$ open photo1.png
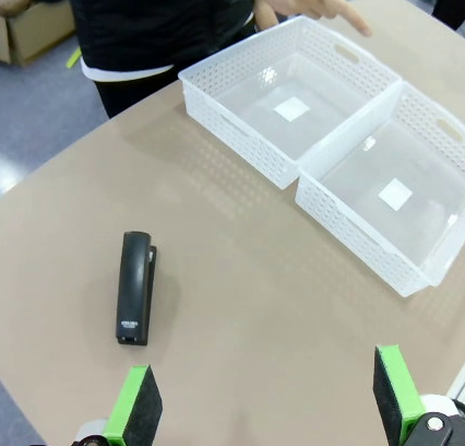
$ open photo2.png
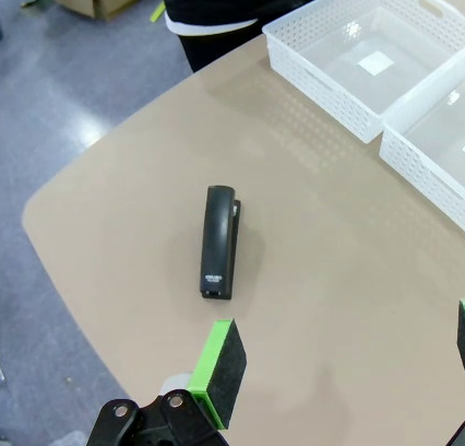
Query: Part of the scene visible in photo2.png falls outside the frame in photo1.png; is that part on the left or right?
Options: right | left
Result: left
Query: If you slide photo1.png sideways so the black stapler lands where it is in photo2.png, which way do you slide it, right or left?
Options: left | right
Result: right
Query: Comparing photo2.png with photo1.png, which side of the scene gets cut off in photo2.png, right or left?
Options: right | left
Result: right
